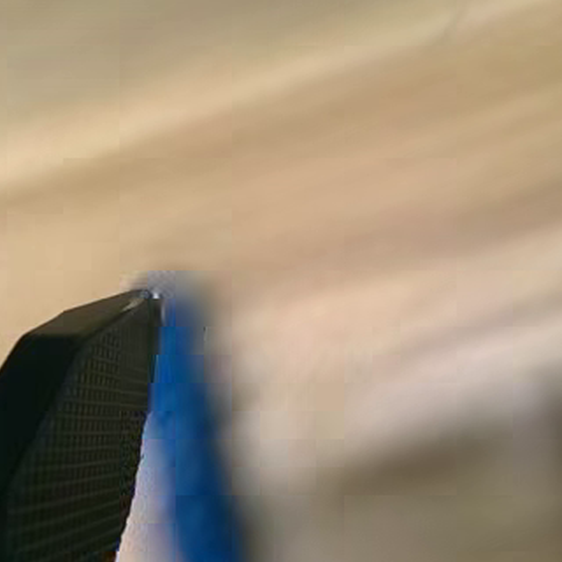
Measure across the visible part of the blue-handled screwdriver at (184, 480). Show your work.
Actual size ≈ 1.4 cm
Edge pixels: (160, 485), (224, 473)
Size in the image = sqrt((224 - 160)^2 + (485 - 473)^2) = 65 px
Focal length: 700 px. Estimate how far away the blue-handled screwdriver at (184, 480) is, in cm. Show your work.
Depth = focal length * actual size / size in the image = 700 * 1.4 / 65 = 15.1 cm
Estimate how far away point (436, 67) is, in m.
0.18
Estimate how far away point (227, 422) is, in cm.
15.4
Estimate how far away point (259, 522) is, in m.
0.15
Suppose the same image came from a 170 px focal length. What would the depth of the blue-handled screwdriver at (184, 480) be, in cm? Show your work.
Depth = focal length * actual size / size in the image = 170 * 1.4 / 65 = 3.7 cm
